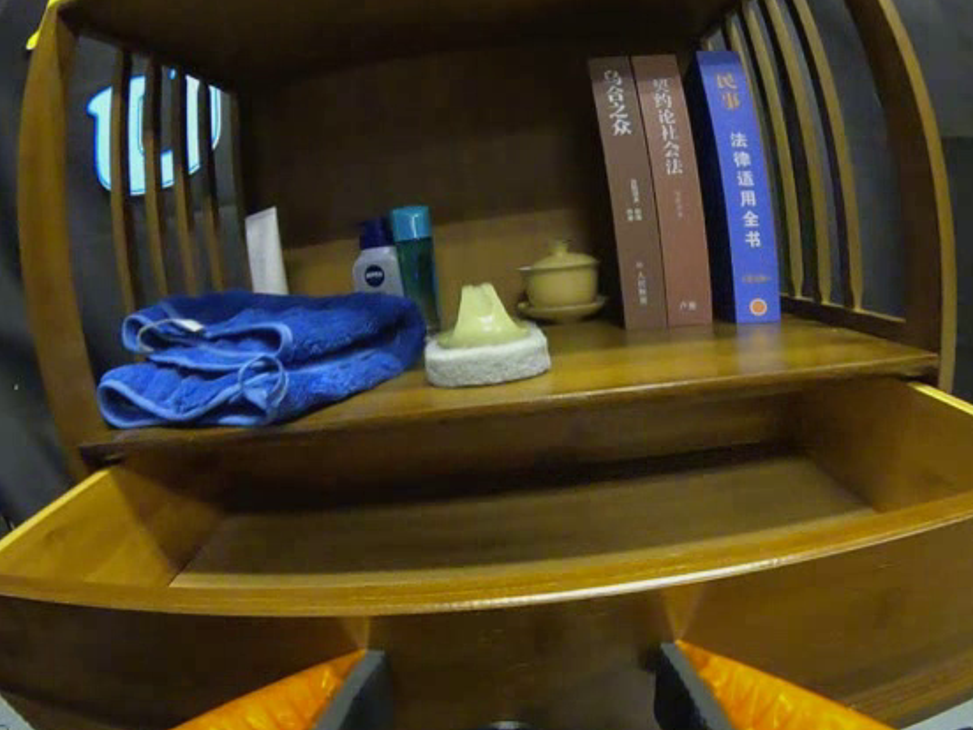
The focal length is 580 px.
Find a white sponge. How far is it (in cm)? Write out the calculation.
Pixel: (478, 365)
Edges: (425, 365), (546, 349)
Size in pixels = √((546 - 425)² + (365 - 349)²) = 122 px
Real size ≈ 6.9 cm
Distance from the camera = focal length × real size / size in pixels = 580 × 6.9 / 122 = 32.8 cm
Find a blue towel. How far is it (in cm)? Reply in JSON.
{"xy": [259, 357], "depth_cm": 30.4}
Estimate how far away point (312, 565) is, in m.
0.356
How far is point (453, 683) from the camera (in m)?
0.137
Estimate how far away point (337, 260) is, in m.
0.587
